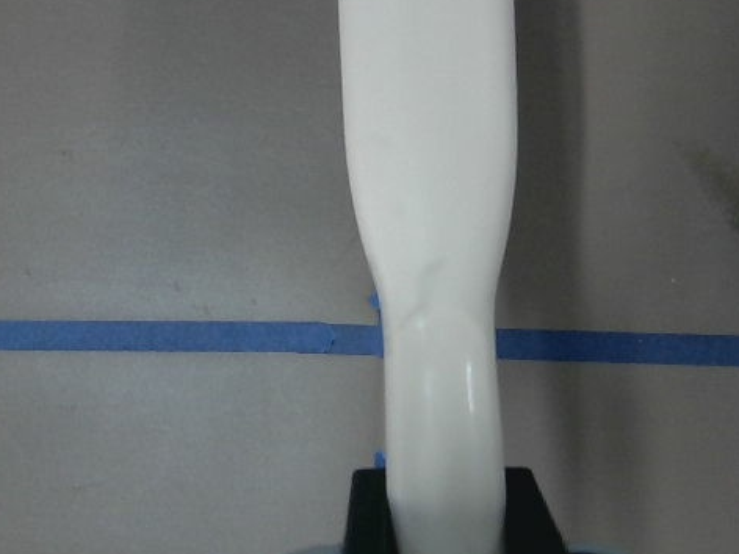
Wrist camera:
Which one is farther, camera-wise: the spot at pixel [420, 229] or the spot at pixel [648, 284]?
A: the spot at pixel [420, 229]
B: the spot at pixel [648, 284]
B
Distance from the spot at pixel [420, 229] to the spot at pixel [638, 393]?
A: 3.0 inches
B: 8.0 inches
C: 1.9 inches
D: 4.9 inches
D
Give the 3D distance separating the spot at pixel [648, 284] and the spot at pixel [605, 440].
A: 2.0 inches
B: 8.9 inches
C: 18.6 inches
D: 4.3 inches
A
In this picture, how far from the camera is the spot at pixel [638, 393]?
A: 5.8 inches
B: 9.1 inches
B
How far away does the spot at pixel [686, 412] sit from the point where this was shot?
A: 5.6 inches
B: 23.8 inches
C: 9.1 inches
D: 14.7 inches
C
